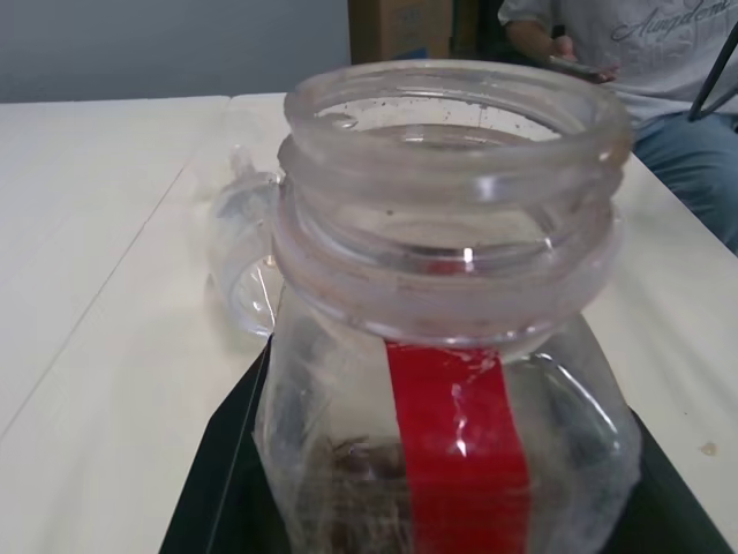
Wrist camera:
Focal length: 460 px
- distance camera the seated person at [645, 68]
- Roughly 89.2 centimeters.
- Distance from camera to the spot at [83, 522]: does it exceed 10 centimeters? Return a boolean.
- True
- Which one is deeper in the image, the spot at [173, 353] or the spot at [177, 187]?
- The spot at [177, 187] is farther.
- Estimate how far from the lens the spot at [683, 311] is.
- That's 24.3 centimeters.
